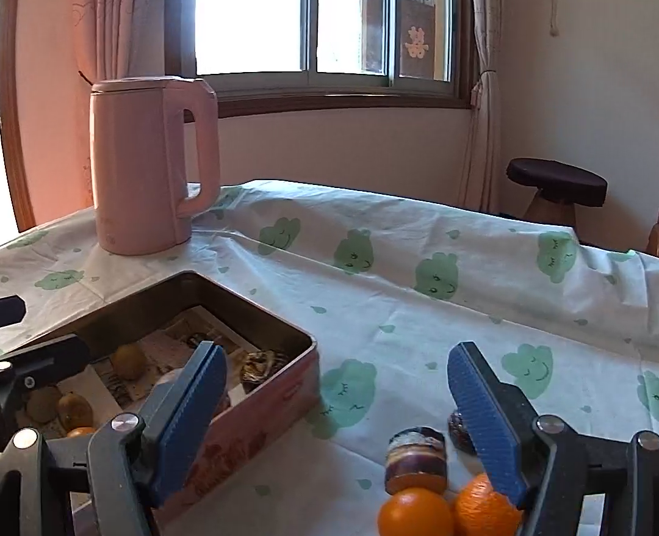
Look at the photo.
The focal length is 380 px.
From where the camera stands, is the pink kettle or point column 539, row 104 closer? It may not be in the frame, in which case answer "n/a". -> the pink kettle
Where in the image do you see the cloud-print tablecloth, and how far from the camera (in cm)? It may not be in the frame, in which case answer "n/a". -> column 454, row 255, 36 cm
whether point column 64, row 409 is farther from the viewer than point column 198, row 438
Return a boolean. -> true
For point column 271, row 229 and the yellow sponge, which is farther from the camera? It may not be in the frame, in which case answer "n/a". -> n/a
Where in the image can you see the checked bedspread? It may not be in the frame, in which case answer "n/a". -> n/a
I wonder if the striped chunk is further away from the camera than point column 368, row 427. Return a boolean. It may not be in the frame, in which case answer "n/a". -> false
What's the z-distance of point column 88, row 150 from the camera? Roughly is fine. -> approx. 86 cm
